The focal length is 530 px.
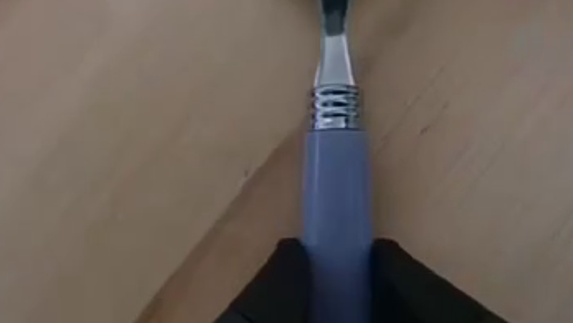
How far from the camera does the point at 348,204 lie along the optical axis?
0.09 metres

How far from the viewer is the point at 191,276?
102mm

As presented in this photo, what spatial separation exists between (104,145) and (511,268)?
81 mm

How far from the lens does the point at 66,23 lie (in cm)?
10.7

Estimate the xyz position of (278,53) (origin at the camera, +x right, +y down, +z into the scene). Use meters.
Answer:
(-0.001, -0.020, 0.100)

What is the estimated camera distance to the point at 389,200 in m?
0.10

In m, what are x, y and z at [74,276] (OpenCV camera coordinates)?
(-0.042, 0.023, 0.105)

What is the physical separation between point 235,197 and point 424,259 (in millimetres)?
37

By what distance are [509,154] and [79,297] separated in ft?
0.28

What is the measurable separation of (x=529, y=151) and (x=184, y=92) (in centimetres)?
6.6

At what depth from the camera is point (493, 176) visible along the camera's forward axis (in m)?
0.10

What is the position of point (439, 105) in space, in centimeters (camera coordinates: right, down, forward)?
(2.8, -1.0, 9.9)

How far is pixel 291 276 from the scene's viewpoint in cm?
8.5

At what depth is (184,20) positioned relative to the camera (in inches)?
4.08

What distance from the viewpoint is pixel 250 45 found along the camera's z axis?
0.332ft

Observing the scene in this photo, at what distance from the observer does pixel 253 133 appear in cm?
10.0

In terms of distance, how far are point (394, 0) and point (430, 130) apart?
0.03 m

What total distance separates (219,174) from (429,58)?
0.04 meters
